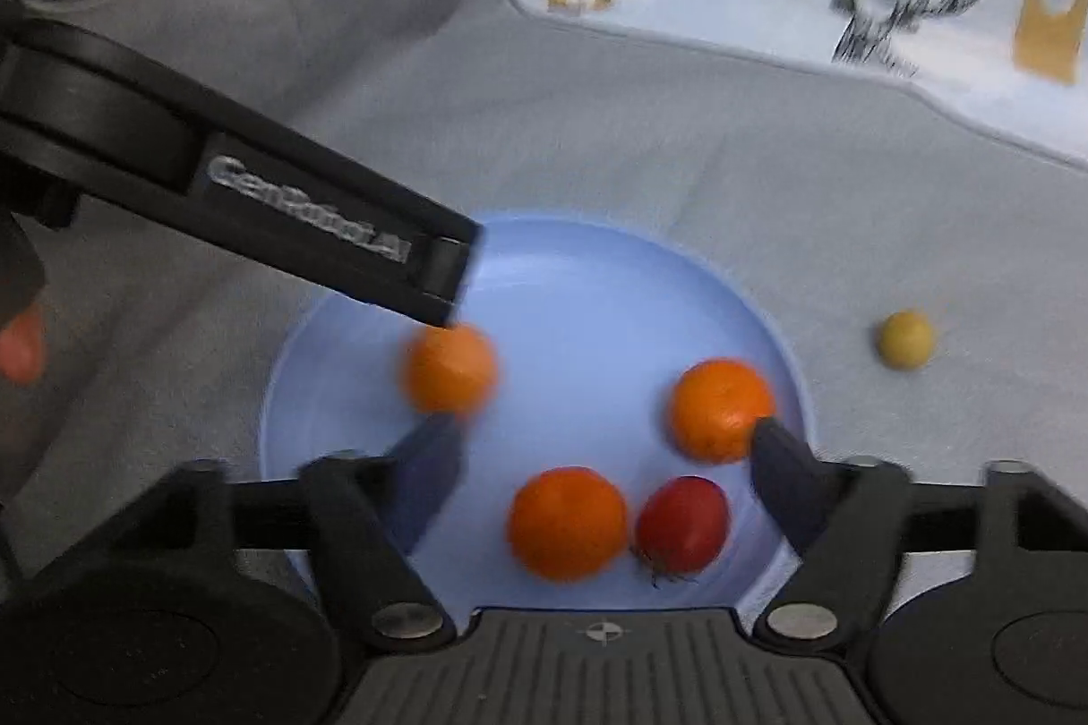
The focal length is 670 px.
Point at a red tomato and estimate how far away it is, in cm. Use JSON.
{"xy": [684, 523], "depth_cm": 20.1}
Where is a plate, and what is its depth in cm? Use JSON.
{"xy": [595, 317], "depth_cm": 27.8}
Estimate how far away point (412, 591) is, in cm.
6.2
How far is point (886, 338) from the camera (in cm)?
27.9
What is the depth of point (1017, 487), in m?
0.079
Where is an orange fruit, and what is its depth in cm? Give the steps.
Location: (569, 515)
Opposite edges: (507, 524), (628, 524)
Size in pixels = 628 − 507 = 121 px
Real size ≈ 3.7 cm
Depth = focal length × real size / size in pixels = 670 × 3.7 / 121 = 20.5 cm
